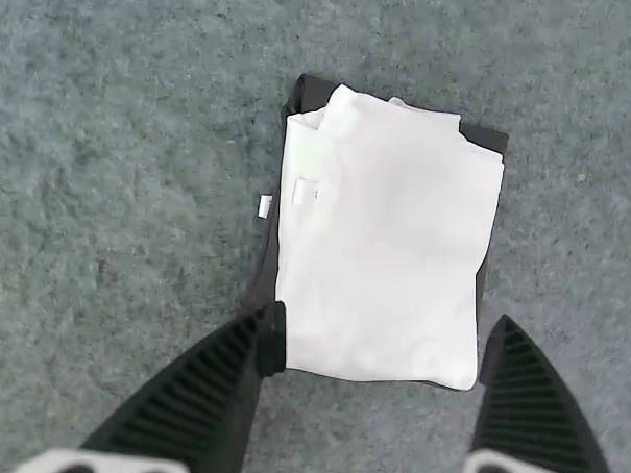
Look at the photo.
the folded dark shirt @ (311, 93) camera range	0.291m
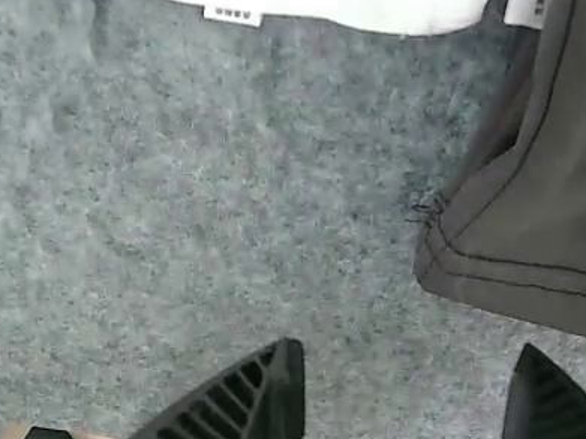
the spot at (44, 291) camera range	0.227m
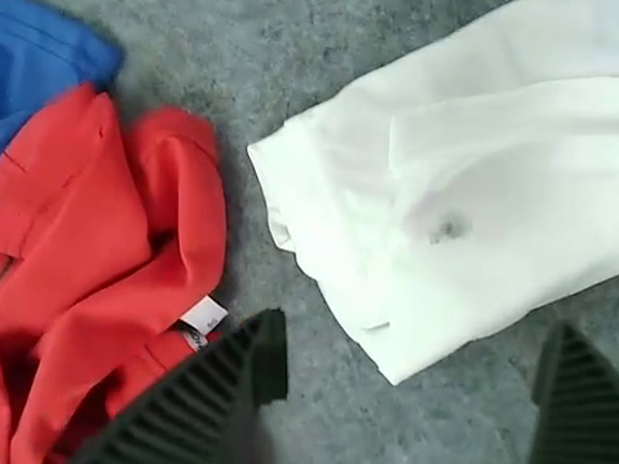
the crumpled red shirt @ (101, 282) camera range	0.229m
